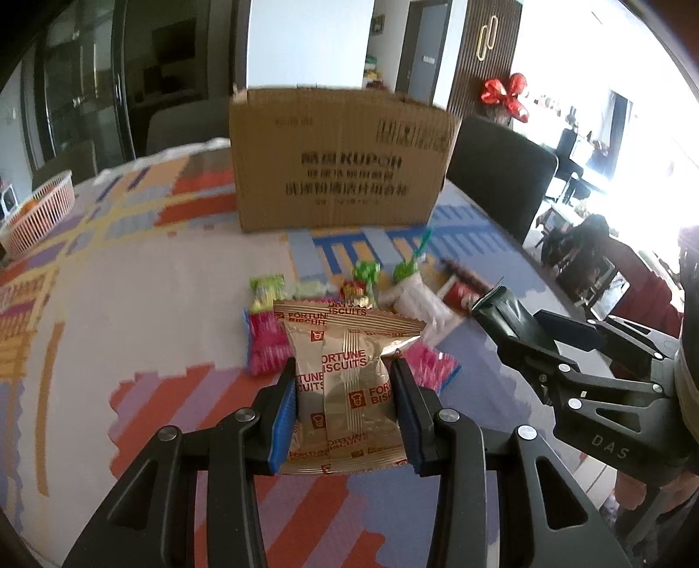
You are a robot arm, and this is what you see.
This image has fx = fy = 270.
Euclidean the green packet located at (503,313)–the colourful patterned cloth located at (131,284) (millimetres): 332
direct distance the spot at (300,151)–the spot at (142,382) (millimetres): 237
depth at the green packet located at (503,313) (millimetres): 155
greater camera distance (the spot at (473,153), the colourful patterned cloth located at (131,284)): spot at (473,153)
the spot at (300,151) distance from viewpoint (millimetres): 217
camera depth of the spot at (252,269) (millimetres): 244
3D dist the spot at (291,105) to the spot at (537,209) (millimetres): 658
